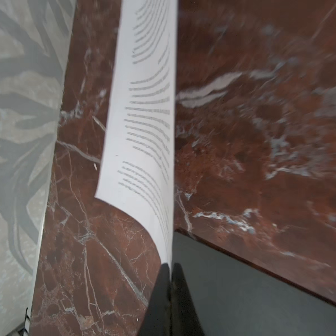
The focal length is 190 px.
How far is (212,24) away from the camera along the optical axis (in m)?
0.174

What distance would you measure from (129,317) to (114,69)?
28.5cm

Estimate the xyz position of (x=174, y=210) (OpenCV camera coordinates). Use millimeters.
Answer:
(7, 41, 196)

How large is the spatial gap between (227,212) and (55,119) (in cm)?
36.3

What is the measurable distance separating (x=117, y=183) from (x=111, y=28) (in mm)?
183

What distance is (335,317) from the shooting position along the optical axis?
13.0cm

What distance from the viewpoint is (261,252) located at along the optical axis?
15.5 cm

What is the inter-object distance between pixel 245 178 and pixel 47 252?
0.330 meters

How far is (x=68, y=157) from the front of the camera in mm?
284

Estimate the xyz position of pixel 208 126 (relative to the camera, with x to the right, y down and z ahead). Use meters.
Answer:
(0.038, -0.036, 0.177)

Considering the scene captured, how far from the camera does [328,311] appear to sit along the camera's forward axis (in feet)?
0.434

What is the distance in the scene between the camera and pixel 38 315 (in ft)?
1.090

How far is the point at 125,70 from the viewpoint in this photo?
22.7cm

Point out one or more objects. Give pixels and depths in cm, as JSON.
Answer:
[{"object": "lifted sheet", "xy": [144, 116], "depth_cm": 21.2}]

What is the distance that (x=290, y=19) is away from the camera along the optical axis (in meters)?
0.144

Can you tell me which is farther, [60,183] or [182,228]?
[60,183]

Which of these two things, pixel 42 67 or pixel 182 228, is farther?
pixel 42 67

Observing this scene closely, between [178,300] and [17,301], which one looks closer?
[178,300]
